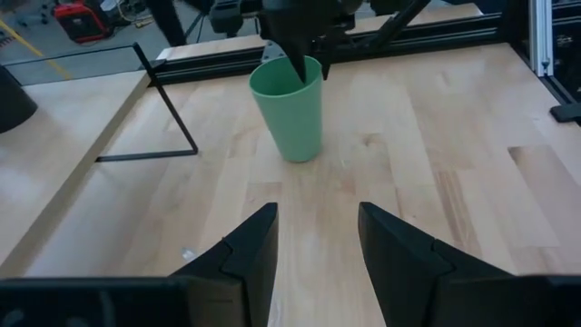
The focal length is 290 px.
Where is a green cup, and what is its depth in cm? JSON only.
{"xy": [290, 107], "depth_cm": 31.9}
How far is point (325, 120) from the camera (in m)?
0.459
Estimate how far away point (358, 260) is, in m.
0.302
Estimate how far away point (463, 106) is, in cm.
42.5
